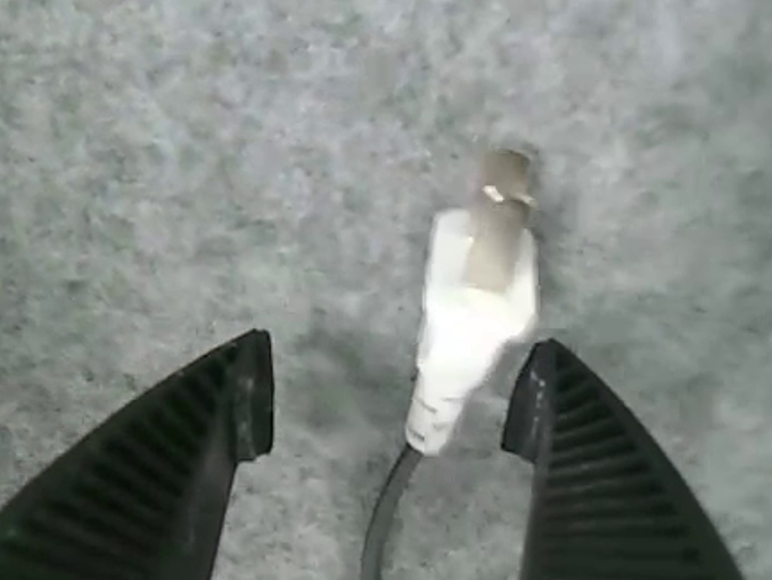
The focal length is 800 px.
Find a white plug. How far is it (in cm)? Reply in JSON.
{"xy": [482, 245], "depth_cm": 11.9}
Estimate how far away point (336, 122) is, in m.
0.119
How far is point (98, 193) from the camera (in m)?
0.130
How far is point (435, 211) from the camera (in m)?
0.124
